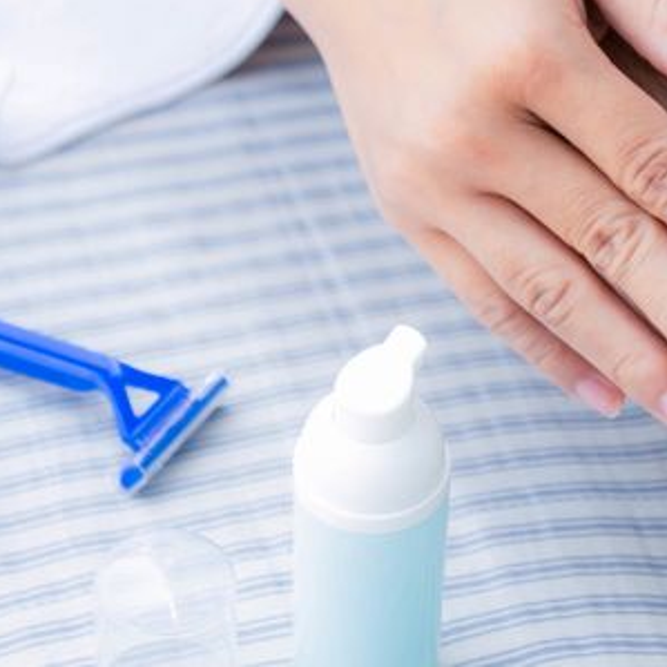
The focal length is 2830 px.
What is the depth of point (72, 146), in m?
0.910
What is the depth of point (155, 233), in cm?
88.8
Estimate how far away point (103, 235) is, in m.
0.886
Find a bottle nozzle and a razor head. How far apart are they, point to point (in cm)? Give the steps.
Bottle nozzle: pixel (380, 387), depth ≈ 71.1 cm
Razor head: pixel (170, 433), depth ≈ 82.7 cm
Difference across the image ≈ 7.1 cm
Depth difference = 82.7 − 71.1 = 11.6 cm
Total distance = √(difference across the image² + depth difference²) = √(7.1² + 11.6²) = 13.6 cm
